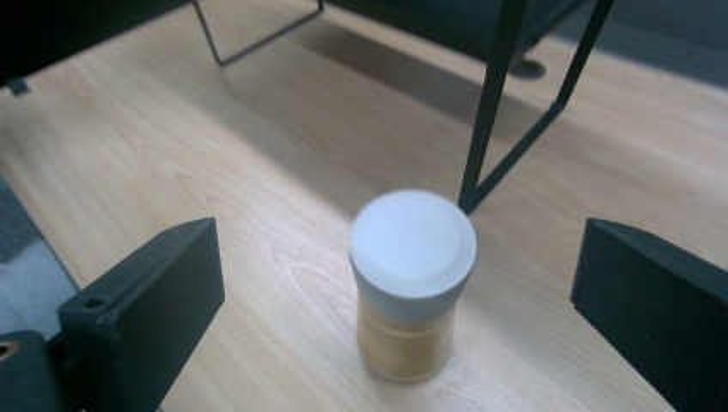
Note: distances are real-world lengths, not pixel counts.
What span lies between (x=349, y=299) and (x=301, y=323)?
5.0 centimetres

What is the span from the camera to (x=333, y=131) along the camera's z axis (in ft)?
1.688

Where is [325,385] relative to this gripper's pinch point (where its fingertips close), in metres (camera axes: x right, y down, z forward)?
(-0.041, 0.146, 0.203)

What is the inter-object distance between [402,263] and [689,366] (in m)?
0.178

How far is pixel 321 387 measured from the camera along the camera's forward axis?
0.314 m

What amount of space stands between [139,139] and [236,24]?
1.111 ft

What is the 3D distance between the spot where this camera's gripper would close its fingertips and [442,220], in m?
0.154

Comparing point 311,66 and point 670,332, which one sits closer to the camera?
point 670,332

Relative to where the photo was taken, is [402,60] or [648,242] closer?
[648,242]

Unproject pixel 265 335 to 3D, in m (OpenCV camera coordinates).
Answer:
(-0.091, 0.121, 0.347)

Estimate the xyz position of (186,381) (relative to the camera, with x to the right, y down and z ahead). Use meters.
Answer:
(-0.157, 0.157, 0.329)

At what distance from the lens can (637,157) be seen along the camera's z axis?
1.457 feet

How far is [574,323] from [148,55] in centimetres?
79.0

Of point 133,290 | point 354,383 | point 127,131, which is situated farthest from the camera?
point 127,131

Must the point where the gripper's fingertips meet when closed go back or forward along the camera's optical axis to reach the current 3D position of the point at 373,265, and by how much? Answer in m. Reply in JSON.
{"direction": "forward", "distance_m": 0.129}

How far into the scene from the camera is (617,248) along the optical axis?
0.263 feet

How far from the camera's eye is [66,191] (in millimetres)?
486

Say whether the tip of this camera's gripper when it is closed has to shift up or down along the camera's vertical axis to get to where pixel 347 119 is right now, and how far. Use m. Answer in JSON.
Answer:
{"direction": "up", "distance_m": 0.129}

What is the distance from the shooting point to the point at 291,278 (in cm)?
38.1

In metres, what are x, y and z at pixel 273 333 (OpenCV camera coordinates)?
(-0.083, 0.119, 0.347)

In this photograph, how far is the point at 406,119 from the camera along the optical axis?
1.704 feet

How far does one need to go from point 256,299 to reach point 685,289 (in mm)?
353

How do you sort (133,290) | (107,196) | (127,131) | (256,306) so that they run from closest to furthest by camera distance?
(133,290) → (256,306) → (107,196) → (127,131)

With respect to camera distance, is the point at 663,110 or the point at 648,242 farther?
the point at 663,110

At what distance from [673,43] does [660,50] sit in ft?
0.273

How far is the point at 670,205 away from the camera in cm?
40.1

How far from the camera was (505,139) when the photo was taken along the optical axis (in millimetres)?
482
